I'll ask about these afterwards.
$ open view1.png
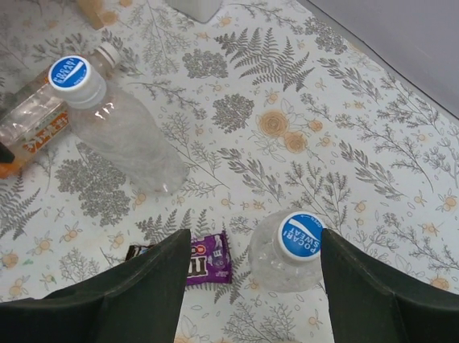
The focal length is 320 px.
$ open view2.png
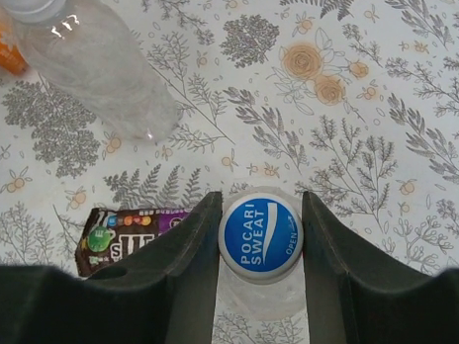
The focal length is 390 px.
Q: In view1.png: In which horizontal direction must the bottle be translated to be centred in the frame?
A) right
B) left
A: A)
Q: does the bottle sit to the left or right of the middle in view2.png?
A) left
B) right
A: A)
